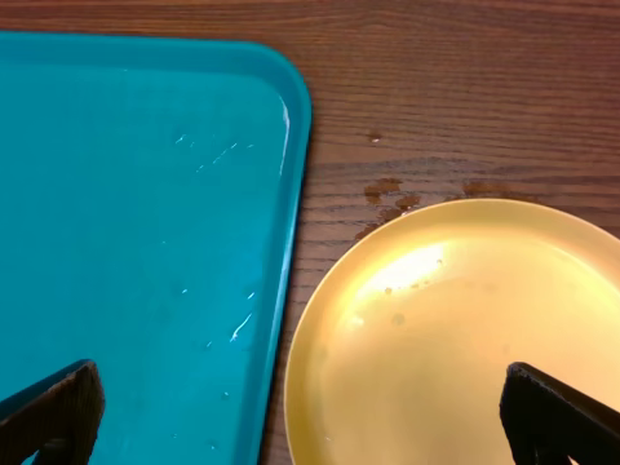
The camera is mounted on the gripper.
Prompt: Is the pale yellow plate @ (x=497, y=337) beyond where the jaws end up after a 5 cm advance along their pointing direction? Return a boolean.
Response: true

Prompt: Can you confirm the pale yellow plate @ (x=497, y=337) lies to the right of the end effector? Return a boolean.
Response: true

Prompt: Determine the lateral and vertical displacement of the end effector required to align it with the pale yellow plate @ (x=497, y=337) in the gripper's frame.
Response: right 9.9 cm, down 6.4 cm

